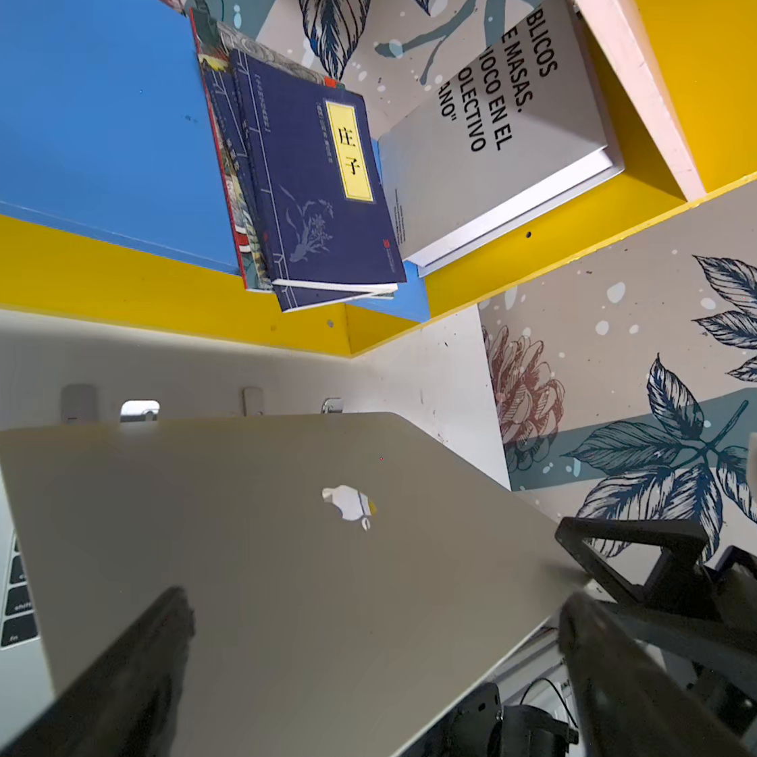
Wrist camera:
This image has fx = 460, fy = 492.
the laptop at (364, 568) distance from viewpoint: 220 mm
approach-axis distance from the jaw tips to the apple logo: 144 mm
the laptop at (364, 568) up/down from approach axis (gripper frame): 98 mm down
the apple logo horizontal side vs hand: left
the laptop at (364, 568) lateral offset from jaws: 8 mm left
